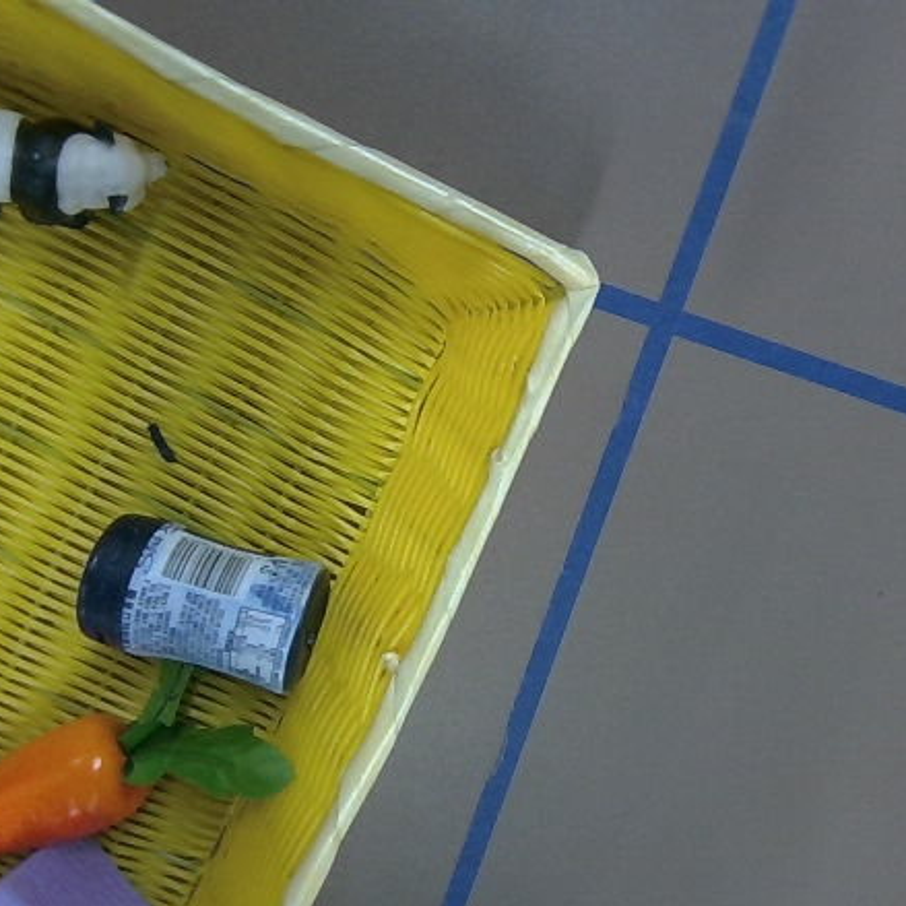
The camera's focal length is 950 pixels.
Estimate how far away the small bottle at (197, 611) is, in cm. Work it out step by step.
True size ≈ 4.3 cm
Edge pixels: (183, 663), (217, 544)
Size in pixels = √((217 − 183)² + (663 − 544)²) = 124 px
Distance from the camera = focal length × true size ÷ size in pixels = 950 × 4.3 ÷ 124 = 32.9 cm
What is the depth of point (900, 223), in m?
0.375
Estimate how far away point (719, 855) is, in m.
0.413
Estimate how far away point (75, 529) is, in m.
0.369
